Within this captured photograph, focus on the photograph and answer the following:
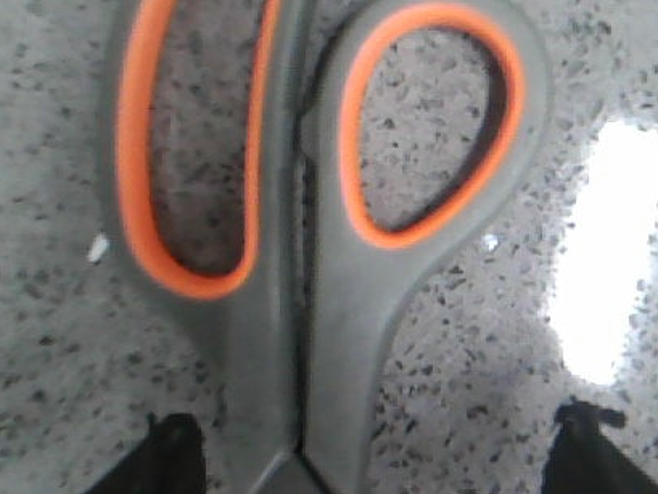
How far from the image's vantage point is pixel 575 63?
5.58 inches

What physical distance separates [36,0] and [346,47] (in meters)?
0.06

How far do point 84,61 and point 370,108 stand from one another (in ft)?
0.17

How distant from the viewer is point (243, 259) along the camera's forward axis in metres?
0.14

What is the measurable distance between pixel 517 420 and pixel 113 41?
0.329ft

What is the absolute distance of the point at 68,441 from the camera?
0.503 ft

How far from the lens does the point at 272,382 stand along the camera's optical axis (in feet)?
0.47

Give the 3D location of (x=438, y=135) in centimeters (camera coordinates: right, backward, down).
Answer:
(2.0, -14.5, -2.0)

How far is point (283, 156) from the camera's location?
138mm

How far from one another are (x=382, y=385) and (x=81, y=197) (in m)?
0.07

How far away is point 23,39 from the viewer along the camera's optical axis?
151 millimetres

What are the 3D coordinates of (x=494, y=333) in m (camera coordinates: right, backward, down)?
(0.031, -0.145, 0.016)

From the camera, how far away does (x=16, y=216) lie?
152mm

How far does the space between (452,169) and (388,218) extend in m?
0.01

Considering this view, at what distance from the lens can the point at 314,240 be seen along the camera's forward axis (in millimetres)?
142

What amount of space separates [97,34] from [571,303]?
10.0 centimetres

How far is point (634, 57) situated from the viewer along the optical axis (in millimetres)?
141

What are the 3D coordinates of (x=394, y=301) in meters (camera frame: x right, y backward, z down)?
(0.012, -0.140, 0.010)
